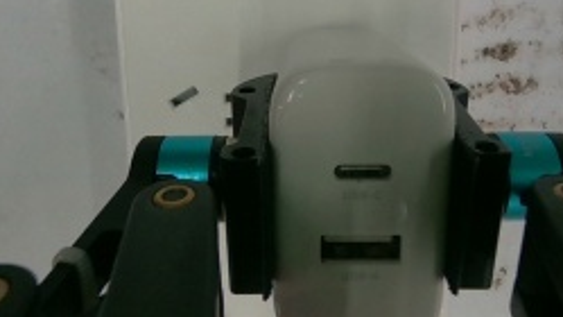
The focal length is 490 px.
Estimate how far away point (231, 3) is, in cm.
11.9
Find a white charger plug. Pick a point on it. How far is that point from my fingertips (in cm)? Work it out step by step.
Where the fingertips would meet: pixel (331, 123), depth ≈ 11.2 cm
White charger plug: pixel (362, 103), depth ≈ 8.1 cm
Ahead = object depth − fingertip depth = 8.1 − 11.2 = -3.1 cm
Right of the fingertips ≈ 0.3 cm
Down from the fingertips ≈ -0.6 cm
Straight-line distance = √(ahead² + right² + down²) = √((-3.1)² + 0.3² + (-0.6)²) = 3.2 cm
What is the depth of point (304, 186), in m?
0.083
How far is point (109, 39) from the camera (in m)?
0.151
